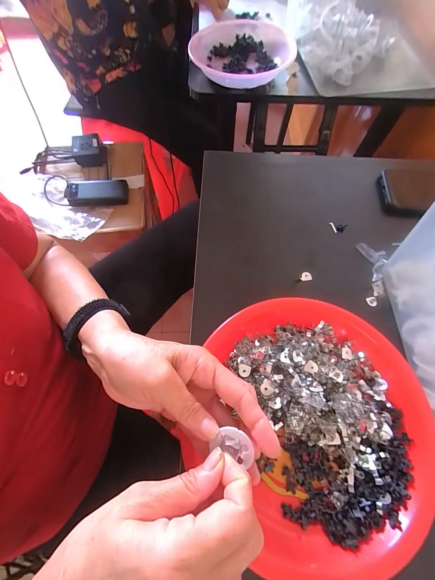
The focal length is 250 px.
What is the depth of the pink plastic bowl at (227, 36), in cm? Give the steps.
Edges: (187, 53), (297, 53)
Actual size ≈ 20.0 cm
Size in the image = 297 - 187 = 110 px
Distance = focal length × actual size / size in the image = 250 × 20.0 / 110 = 45.5 cm
